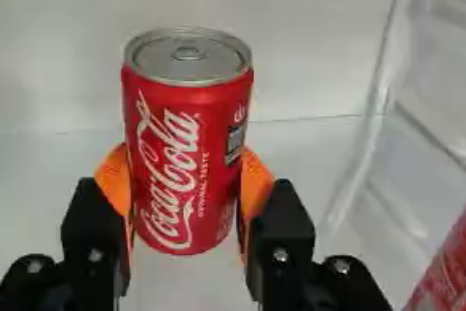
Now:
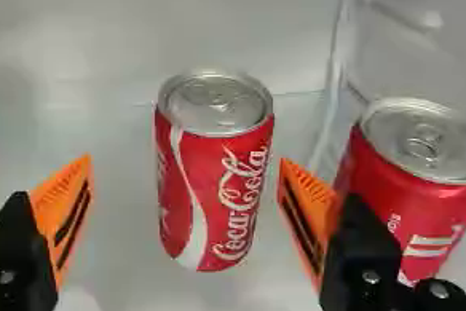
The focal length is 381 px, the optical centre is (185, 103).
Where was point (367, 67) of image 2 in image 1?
[426, 88]
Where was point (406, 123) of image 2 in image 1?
out of view
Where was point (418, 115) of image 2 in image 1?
out of view
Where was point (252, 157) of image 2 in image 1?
moved
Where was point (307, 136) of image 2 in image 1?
[341, 167]
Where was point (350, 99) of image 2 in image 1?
[401, 125]
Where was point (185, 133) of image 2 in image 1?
moved
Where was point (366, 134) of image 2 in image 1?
out of view
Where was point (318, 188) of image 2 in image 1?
moved
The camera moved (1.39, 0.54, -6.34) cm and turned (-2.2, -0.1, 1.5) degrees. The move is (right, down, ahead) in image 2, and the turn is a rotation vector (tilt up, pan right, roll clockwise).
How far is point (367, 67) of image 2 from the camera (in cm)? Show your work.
Match in image 1: (426, 88)
Lens distortion: small
With the camera's turn undone = (426, 88) rotated by (2.2, 0.1, -1.5) degrees = (427, 67)
Disparity in x = 427 - 367 = 60 px
Pixels from centre = 427 - 185 = 242 px
Depth = (focal length * move right - pixels from centre * move ahead) / disparity = (381 * 1.39 - 242 * (-6.34)) / 60 = (529.59 - (-1534.28)) / 60 = 2063.87 / 60 = 34.4 cm
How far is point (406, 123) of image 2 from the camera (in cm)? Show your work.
Match in image 1: out of view, so can't triangulate
Depth ~ 16.8 cm
